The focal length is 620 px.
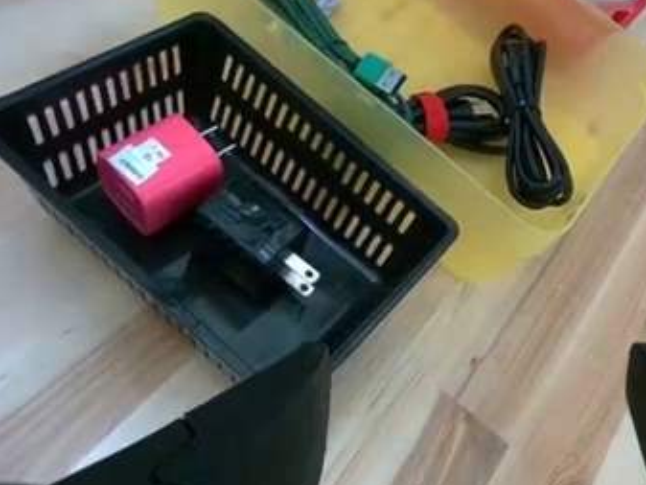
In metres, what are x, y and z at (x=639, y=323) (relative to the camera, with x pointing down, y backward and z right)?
(0.046, -0.328, 0.180)

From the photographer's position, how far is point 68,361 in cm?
25.7

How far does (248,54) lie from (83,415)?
0.536ft

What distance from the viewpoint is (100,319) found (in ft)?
0.88

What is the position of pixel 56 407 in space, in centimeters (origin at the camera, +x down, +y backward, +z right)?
(6.2, -24.7, -9.7)

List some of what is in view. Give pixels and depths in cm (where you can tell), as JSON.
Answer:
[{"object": "yellow tray", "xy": [597, 96], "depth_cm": 38.6}, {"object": "black plug", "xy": [255, 242], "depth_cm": 26.4}, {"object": "pink-red block", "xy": [156, 181], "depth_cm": 26.8}, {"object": "coiled black cord", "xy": [524, 106]}, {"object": "black basket", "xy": [384, 192], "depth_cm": 27.7}, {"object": "green cable", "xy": [313, 8]}]

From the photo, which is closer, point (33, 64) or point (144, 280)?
point (144, 280)

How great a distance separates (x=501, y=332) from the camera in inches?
12.02

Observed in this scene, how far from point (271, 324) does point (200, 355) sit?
0.03 m

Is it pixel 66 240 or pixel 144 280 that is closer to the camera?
pixel 144 280

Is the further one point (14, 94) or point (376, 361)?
point (376, 361)

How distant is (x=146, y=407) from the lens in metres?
0.25

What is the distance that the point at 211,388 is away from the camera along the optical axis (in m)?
0.26

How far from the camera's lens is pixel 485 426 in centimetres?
27.7

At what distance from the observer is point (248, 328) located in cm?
27.8

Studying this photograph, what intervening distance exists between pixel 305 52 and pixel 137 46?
0.07 meters

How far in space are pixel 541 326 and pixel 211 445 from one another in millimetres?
274

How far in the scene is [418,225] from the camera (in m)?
0.27
